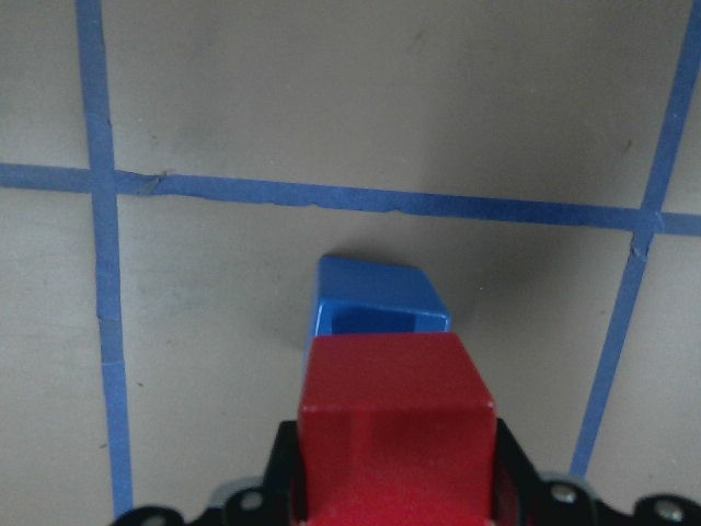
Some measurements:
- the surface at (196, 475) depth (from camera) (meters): 0.259
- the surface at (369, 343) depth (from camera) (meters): 0.156
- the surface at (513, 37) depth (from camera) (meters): 0.201
